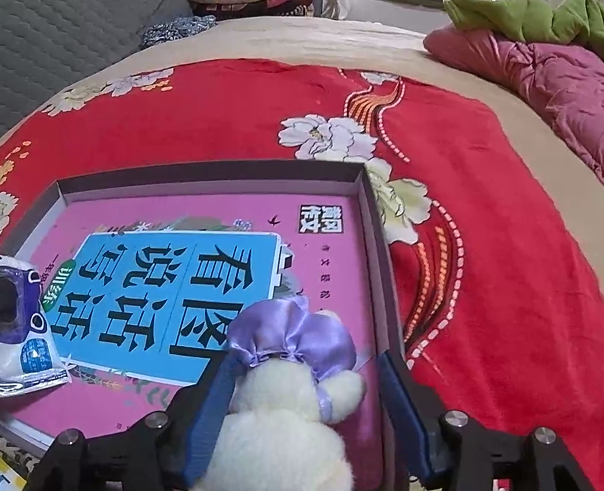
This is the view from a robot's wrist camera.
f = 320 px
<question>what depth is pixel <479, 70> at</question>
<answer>It's roughly 66.7 cm from the lens.</answer>
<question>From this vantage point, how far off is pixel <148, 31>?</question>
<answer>Its depth is about 95.1 cm.</answer>
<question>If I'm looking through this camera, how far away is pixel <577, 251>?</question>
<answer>The depth is 21.3 cm.</answer>
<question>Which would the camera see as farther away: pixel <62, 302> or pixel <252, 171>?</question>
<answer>That would be pixel <252, 171>.</answer>
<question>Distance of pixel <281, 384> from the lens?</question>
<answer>10.7 cm, roughly.</answer>
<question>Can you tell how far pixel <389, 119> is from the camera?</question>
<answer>Depth: 35.3 cm.</answer>
